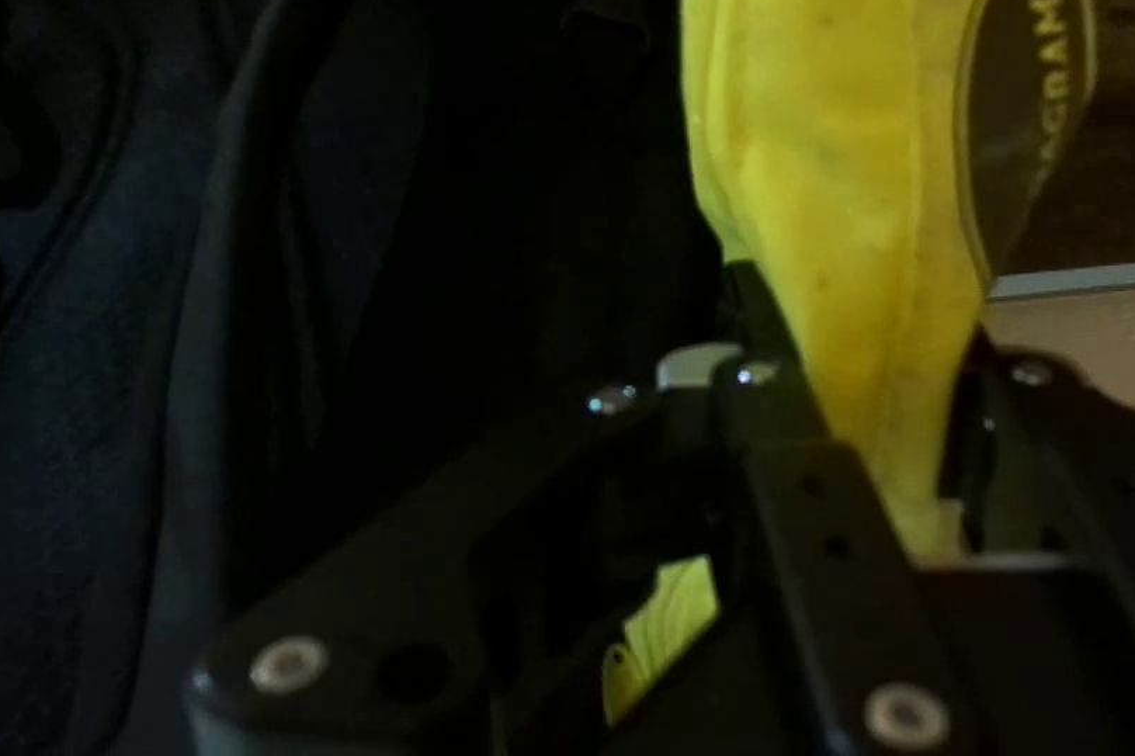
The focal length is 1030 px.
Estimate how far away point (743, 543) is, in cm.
10.2
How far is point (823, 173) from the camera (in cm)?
13.2
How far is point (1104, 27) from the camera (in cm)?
36.2
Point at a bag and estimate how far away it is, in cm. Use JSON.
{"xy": [86, 333], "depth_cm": 30.5}
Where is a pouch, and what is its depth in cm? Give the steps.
Location: (846, 54)
Edges: (690, 151), (1062, 151)
Apparent size = 1062 - 690 = 372 px
Actual size ≈ 4.8 cm
Depth = focal length · actual size / apparent size = 1030 · 4.8 / 372 = 13.3 cm
